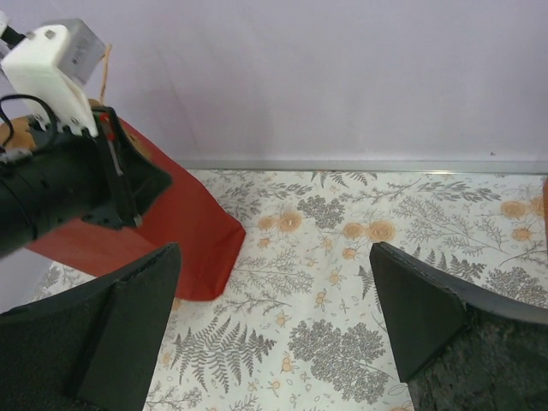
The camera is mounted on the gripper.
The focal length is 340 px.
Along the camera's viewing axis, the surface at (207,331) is 19.2 in out.
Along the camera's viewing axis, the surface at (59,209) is 9.1 in out.
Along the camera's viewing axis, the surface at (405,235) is 18.8 in out.
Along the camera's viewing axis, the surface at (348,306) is 17.5 in out.
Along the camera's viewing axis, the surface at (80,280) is 24.7 in out.
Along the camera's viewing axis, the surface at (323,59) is 17.8 in out.
